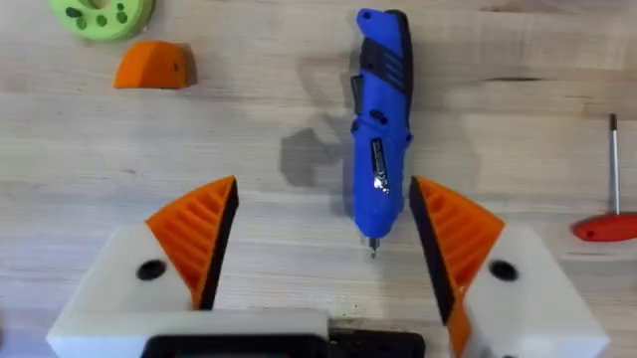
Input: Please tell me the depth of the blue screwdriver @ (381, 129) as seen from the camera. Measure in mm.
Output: 315 mm
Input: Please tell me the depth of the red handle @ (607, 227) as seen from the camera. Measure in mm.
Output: 357 mm
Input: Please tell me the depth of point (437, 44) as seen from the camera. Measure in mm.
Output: 335 mm
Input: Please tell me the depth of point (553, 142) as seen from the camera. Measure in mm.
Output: 353 mm
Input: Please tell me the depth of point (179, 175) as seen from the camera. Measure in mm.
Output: 374 mm
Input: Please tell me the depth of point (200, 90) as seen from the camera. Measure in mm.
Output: 353 mm
